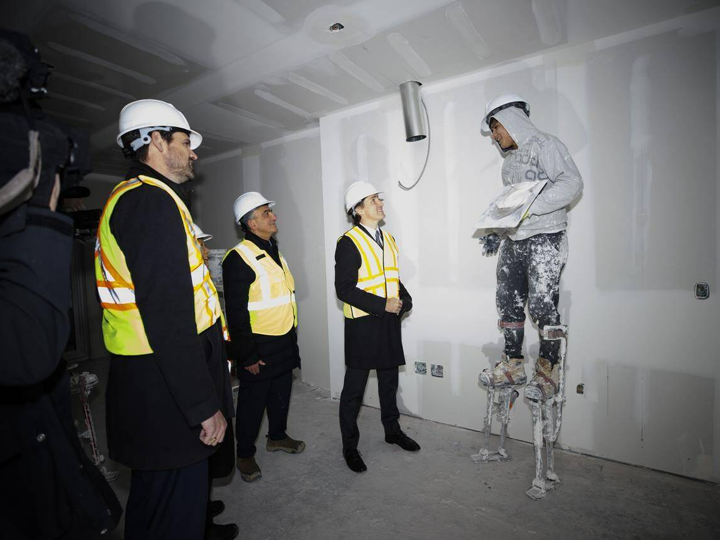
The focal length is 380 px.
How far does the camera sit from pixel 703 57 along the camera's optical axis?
6.42ft

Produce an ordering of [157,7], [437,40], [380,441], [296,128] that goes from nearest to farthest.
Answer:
[157,7] < [437,40] < [380,441] < [296,128]

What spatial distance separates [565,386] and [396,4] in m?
2.38

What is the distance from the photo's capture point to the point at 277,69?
2474 mm

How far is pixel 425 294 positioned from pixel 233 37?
2.09 m

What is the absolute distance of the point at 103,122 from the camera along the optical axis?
10.9 feet

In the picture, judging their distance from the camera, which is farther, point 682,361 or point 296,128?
point 296,128

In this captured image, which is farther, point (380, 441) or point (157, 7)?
point (380, 441)

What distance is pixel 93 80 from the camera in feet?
8.40

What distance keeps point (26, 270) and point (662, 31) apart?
292cm

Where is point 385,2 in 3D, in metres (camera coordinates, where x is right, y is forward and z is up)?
(0.13, 1.84, 1.31)

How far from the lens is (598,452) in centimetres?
230

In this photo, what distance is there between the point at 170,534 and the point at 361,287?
150cm

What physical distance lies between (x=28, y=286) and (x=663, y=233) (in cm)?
270

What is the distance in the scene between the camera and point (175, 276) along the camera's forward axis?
3.59 feet

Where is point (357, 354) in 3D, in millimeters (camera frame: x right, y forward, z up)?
(-14, 2324, -518)

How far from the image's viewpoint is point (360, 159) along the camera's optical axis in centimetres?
319

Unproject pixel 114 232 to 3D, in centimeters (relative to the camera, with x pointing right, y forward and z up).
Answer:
(-73, 113, 11)

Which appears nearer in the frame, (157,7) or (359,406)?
(157,7)

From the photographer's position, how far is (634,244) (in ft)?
7.12

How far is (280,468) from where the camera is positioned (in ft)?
7.80

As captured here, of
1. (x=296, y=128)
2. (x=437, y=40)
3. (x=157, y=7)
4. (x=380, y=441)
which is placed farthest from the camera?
(x=296, y=128)

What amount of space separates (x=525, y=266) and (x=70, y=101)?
346 centimetres
